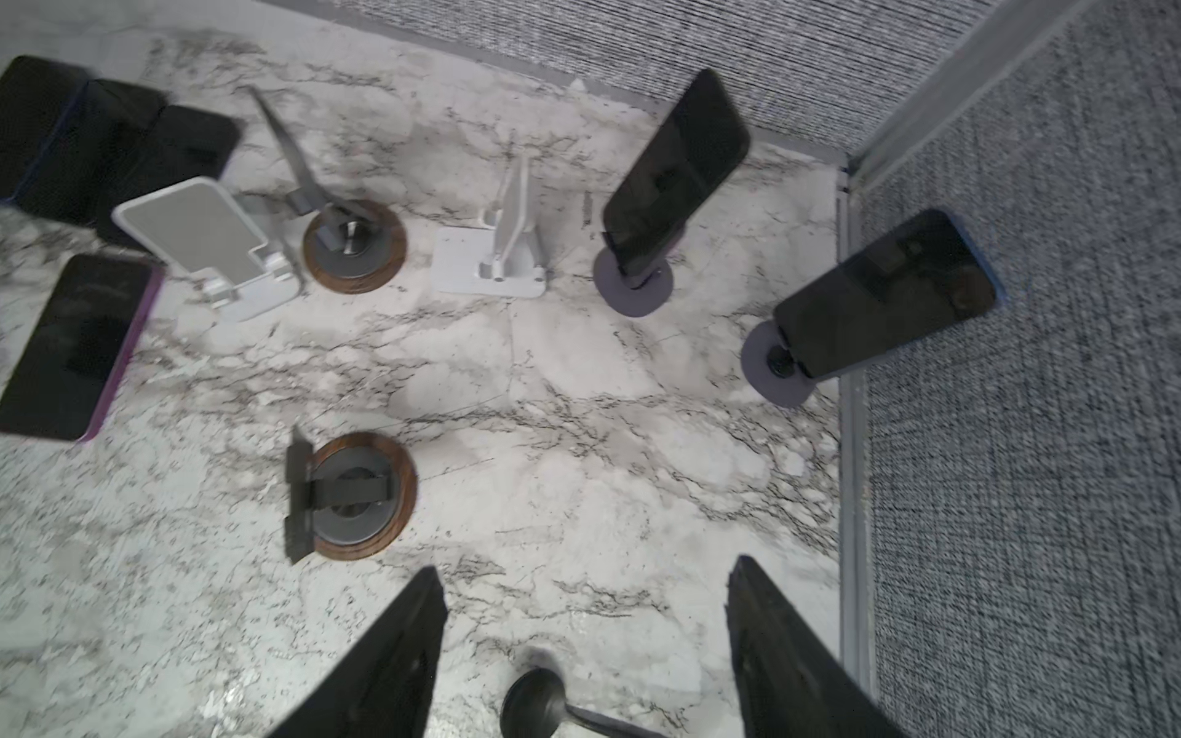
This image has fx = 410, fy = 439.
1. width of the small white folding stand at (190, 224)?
7.4 centimeters
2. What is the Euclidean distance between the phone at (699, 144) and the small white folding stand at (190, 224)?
37.7 centimeters
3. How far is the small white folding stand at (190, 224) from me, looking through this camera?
30.9 centimeters
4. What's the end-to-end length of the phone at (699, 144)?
14.2 centimeters
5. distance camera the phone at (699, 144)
29.2 centimeters
